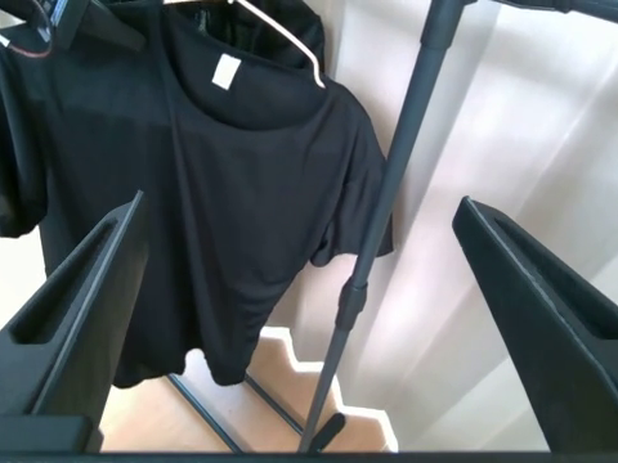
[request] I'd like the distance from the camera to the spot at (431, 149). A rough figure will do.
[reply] Depth: 0.62 metres.
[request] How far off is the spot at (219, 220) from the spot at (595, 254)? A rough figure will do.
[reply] Approximately 0.50 metres.
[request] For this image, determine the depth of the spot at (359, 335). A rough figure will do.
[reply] Roughly 0.97 metres.
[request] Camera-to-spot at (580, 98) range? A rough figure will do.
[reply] Maybe 0.49 metres.
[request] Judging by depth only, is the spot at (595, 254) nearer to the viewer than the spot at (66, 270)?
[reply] no
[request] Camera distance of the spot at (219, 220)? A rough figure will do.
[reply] About 0.60 metres from the camera.
